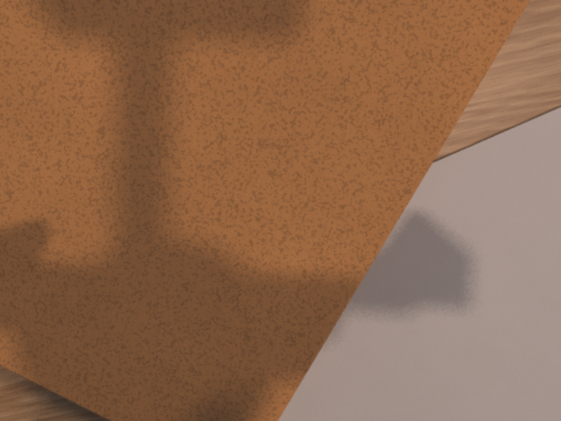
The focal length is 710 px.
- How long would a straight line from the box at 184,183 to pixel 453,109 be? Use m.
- 0.08 m
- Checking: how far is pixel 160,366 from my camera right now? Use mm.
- 216 mm or so.
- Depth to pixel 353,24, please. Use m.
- 0.19 m, roughly.
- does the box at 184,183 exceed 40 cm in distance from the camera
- no
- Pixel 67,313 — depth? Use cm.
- About 21 cm.
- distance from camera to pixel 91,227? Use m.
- About 0.21 m.
